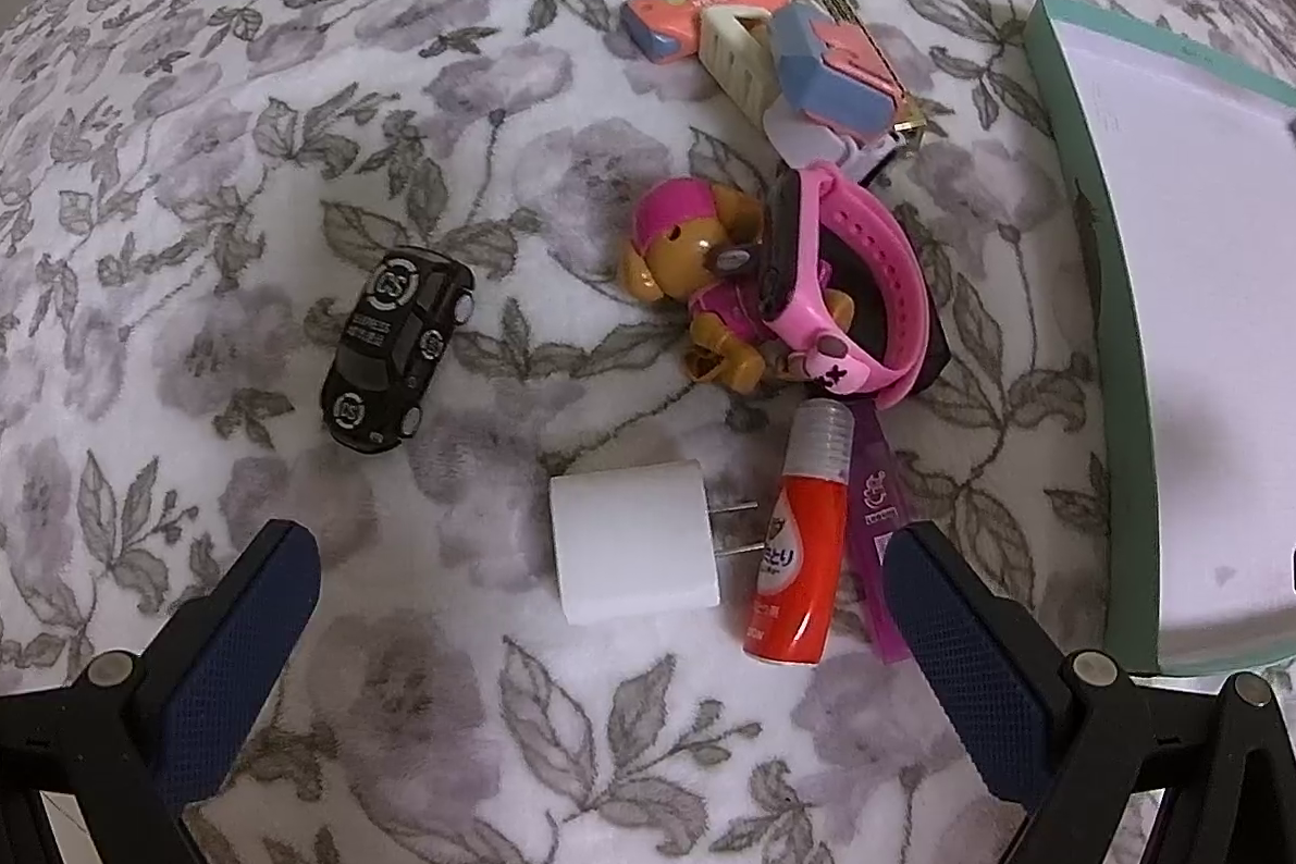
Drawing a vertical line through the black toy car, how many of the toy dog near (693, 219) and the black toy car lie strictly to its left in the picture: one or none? none
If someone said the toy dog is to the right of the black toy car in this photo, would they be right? yes
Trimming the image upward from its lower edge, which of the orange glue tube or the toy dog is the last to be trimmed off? the toy dog
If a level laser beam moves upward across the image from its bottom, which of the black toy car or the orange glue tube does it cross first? the orange glue tube
